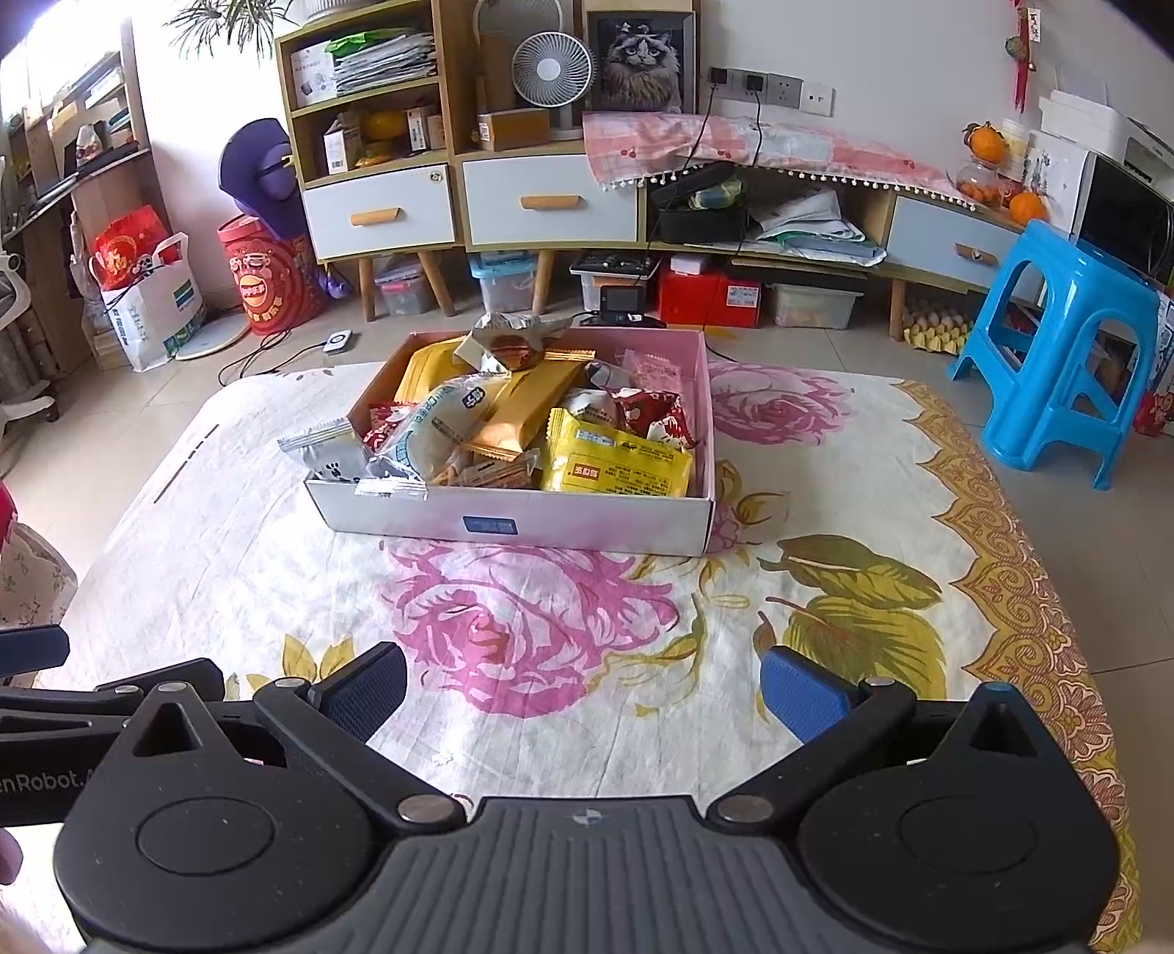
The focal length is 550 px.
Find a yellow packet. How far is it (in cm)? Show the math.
Pixel: (588, 459)
Edges: (547, 448), (692, 463)
Apparent size = sqrt((692 - 547)^2 + (463 - 448)^2) = 146 px
Physical size: about 8.7 cm
Depth = focal length * physical size / apparent size = 550 * 8.7 / 146 = 32.8 cm
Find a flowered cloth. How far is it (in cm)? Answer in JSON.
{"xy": [870, 544], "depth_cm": 32.3}
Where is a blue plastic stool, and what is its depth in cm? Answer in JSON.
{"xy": [1033, 392], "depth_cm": 76.3}
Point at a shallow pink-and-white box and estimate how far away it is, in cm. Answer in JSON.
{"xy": [478, 514], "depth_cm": 31.2}
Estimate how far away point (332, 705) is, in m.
0.093
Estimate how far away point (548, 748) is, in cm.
24.2
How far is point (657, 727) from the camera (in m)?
0.249
